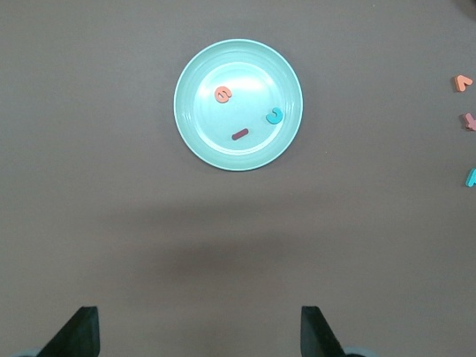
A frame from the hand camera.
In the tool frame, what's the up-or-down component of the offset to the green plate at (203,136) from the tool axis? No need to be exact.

10 cm up

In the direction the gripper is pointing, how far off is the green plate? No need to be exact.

39 cm

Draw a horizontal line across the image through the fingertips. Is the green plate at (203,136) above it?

yes

